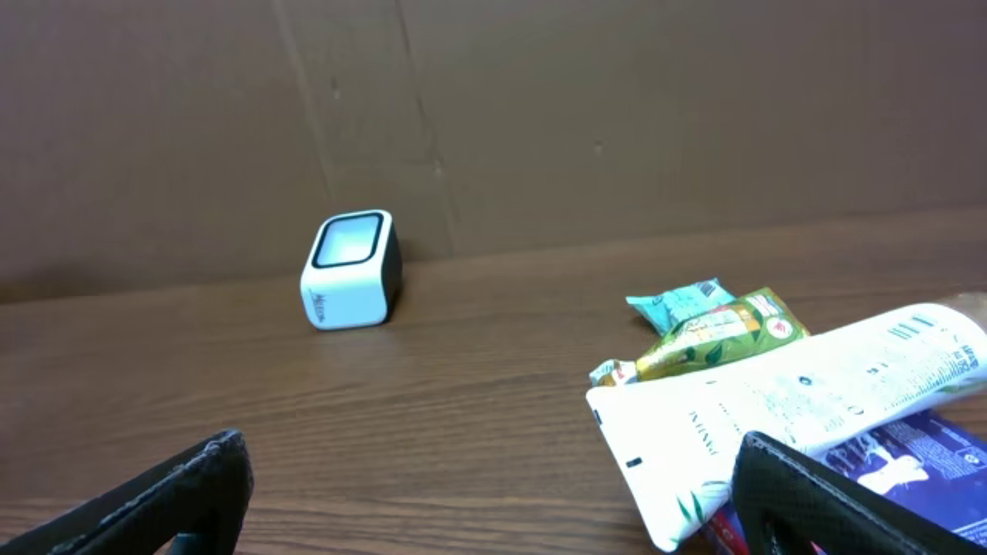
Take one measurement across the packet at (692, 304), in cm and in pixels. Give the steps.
Physical size ≈ 7.3 cm
Edges: (644, 315), (733, 296)
Size in the image = sqrt((733 - 644)^2 + (315 - 296)^2) = 91 px
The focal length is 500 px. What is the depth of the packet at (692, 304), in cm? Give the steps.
Distance = focal length * physical size / size in the image = 500 * 7.3 / 91 = 40.1 cm
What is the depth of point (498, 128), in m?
0.581
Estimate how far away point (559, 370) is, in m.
0.403
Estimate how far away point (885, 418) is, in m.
0.223
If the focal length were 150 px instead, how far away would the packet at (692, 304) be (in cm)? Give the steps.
Distance = focal length * physical size / size in the image = 150 * 7.3 / 91 = 12.0 cm
